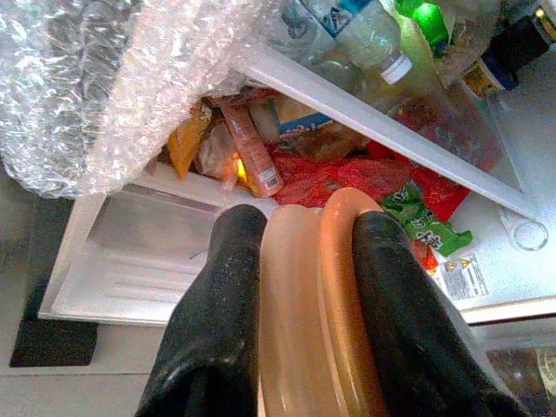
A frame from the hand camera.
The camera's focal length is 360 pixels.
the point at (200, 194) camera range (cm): 48.7
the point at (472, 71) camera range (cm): 55.8
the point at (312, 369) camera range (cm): 6.8
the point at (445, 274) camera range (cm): 66.0
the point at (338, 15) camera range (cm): 33.8
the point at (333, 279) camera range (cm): 7.4
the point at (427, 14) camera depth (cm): 47.3
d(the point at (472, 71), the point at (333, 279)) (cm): 61.1
